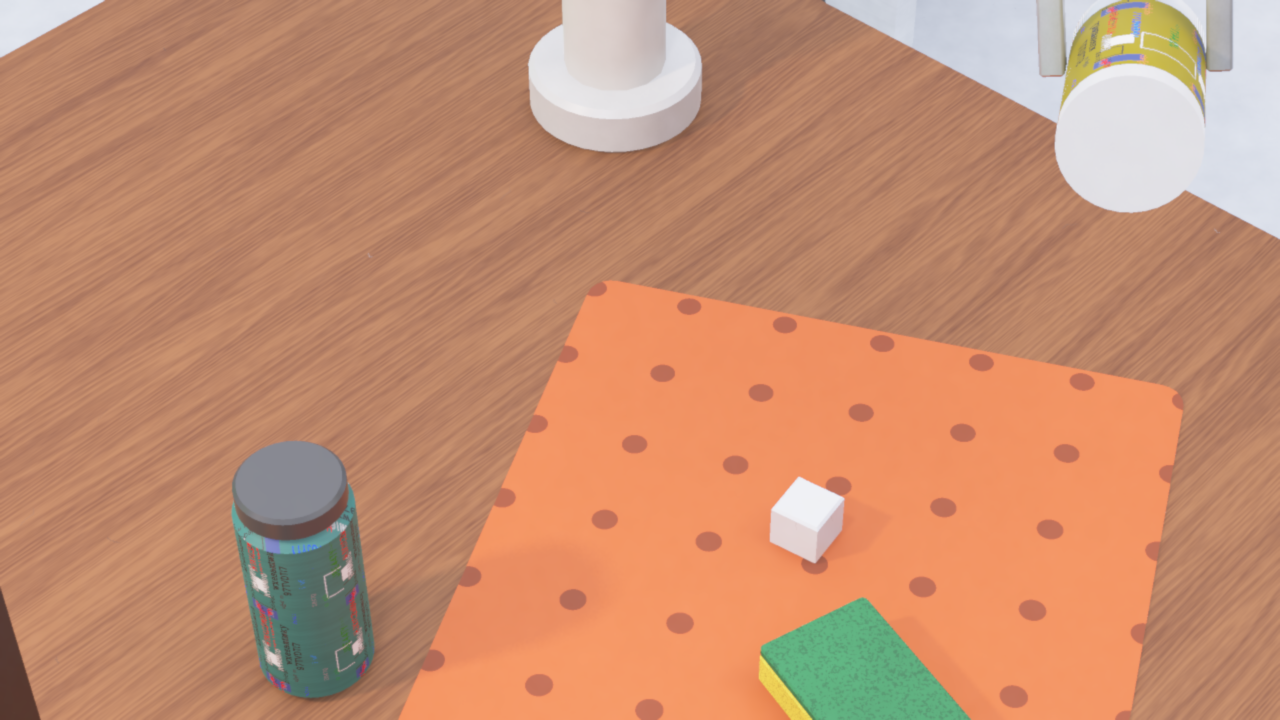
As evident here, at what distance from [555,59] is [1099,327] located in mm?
399

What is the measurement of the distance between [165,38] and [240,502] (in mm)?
588

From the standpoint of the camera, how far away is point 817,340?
4.620 ft

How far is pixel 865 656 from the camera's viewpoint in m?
1.20

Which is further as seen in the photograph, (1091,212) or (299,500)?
(1091,212)

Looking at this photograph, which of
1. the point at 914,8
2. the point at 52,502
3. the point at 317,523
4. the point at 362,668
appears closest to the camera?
the point at 317,523

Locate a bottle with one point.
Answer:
(1133, 104)

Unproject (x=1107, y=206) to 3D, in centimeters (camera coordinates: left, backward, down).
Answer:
(-21.3, -107.8, -7.0)

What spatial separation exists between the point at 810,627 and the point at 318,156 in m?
0.51

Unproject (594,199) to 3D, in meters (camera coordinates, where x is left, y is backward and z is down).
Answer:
(0.029, -1.503, -0.102)

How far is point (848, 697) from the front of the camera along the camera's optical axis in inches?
46.69

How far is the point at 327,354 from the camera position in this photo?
1.40 meters

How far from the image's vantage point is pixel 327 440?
1.35 m

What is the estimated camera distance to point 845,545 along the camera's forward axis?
1.29m

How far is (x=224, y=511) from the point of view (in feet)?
4.32

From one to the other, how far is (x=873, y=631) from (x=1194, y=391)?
28.7cm

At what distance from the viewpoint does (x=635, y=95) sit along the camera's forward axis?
1.52 metres

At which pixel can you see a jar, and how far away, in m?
[303,568], 1.145 m

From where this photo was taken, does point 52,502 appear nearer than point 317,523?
No
